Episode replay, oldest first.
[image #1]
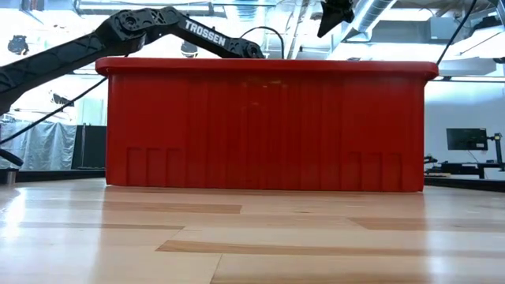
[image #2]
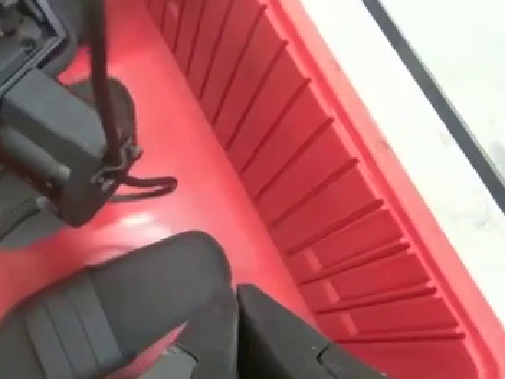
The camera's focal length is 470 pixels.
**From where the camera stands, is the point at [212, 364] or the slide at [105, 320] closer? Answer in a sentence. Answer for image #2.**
For the point at [212, 364] versus the slide at [105, 320], closer to the camera is the point at [212, 364].

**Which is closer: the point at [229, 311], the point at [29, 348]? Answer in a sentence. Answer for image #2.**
The nearer to the camera, of the point at [229, 311] and the point at [29, 348], is the point at [229, 311].

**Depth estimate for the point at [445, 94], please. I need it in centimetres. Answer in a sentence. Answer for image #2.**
The distance between the camera and the point at [445, 94] comes out to 188.8 centimetres.

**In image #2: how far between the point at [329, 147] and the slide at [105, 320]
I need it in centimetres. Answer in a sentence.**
The distance of the point at [329, 147] from the slide at [105, 320] is about 22.1 centimetres.

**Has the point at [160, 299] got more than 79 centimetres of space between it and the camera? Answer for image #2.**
No.

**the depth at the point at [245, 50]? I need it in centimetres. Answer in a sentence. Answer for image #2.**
The point at [245, 50] appears at a camera distance of 38.8 centimetres.

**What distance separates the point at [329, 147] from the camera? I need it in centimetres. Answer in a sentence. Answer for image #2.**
Seen from the camera, the point at [329, 147] lies at a depth of 34.4 centimetres.

